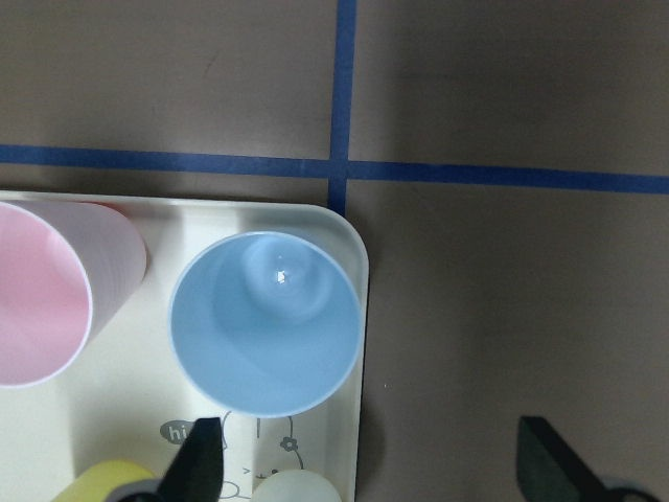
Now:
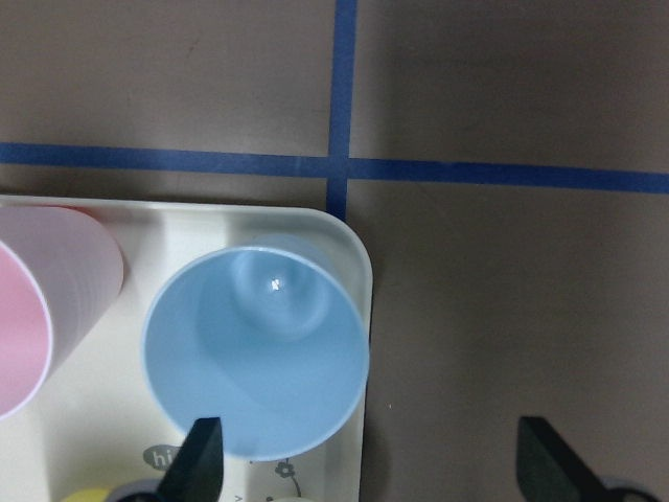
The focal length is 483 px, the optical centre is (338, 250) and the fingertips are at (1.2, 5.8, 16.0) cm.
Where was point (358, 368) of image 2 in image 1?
[354, 340]
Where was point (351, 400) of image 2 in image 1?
[347, 366]
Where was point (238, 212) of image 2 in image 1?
[249, 208]
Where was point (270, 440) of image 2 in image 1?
[275, 403]
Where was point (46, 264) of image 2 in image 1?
[83, 248]
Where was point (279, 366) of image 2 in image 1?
[285, 343]
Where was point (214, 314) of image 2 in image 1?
[228, 297]
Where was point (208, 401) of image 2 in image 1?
[223, 371]
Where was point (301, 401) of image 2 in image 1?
[303, 371]
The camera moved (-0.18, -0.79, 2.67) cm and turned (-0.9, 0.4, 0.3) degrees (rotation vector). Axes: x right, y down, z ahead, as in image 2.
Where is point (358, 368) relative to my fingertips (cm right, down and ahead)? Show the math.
Match in image 1: (354, 340)
Lens distortion: small
Without the rotation = (354, 340) rotated by (0.9, -0.4, -0.3) degrees = (351, 332)
Shift in y = 332 - 368 = -36 px
Pixels from centre = 332 - 250 = 82 px
Depth = (focal length * move down - pixels from centre * move ahead) / shift = (483 * (-0.79) - 82 * 2.67) / (-36) = (-381.57 - 218.94) / (-36) = -600.51 / (-36) = 16.7 cm
Right of the camera = (x - centre x) * depth / focal length = (358 - 338) * 16.7 / 483 = 0.7 cm
Down from the camera = (y - centre y) * depth / focal length = (368 - 250) * 16.7 / 483 = 4.1 cm
From the fingertips = (right, down, depth) - fingertips = (0.7, 4.1, 16.7) - (1.2, 5.8, 16.0) = (-0.5, -1.7, 0.7) cm
Is that point where the fingertips would close? maybe
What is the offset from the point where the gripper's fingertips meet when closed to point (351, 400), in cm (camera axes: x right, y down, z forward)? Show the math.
Match in image 1: (347, 366)
Lens distortion: small
Without the rotation = (347, 366) rotated by (0.9, -0.4, -0.3) degrees = (344, 358)
Shift in y = 358 - 400 = -42 px
Pixels from centre = 358 - 250 = 108 px
Depth = (focal length * move down - pixels from centre * move ahead) / shift = (483 * (-0.79) - 108 * 2.67) / (-42) = (-381.57 - 288.36) / (-42) = -669.93 / (-42) = 16.0 cm
Right of the camera = (x - centre x) * depth / focal length = (351 - 338) * 16.0 / 483 = 0.4 cm
Down from the camera = (y - centre y) * depth / focal length = (400 - 250) * 16.0 / 483 = 5.0 cm
From the fingertips = (right, down, depth) - fingertips = (0.4, 5.0, 16.0) - (1.2, 5.8, 16.0) = (-0.8, -0.8, 0.0) cm
Is that point where the fingertips would close? yes
